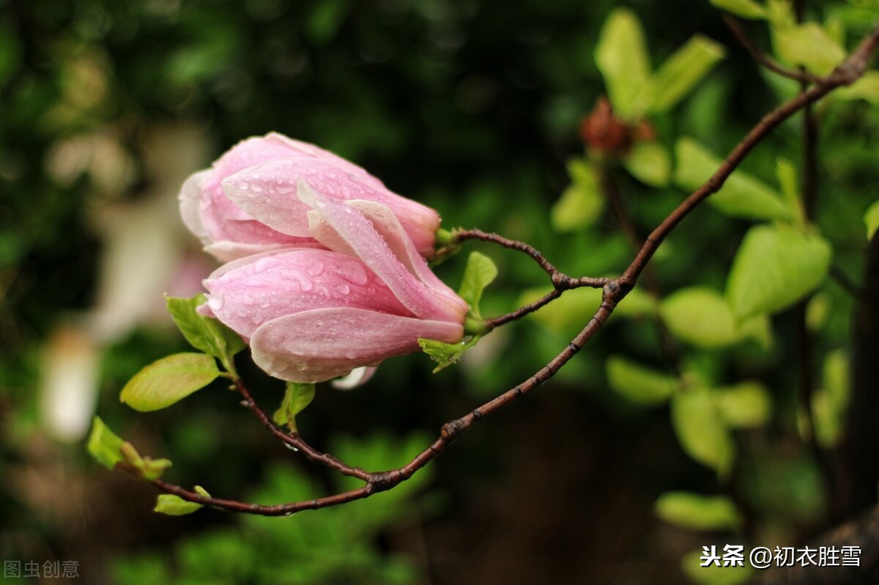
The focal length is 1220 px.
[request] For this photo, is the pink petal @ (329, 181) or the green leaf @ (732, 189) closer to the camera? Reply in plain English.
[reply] Of the pink petal @ (329, 181) and the green leaf @ (732, 189), the shallower in depth is the pink petal.
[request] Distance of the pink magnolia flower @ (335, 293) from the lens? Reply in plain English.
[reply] The z-distance from the camera to the pink magnolia flower @ (335, 293) is 13.8 in.
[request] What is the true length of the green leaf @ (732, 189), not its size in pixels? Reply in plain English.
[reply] Along its longest axis, the green leaf @ (732, 189) measures 1.9 in.
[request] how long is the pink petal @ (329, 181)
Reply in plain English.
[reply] Measured end to end, the pink petal @ (329, 181) is approximately 2.5 in.
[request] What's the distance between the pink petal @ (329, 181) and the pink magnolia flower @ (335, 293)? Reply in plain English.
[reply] A straight line from the pink petal @ (329, 181) to the pink magnolia flower @ (335, 293) would be 1.3 in long.
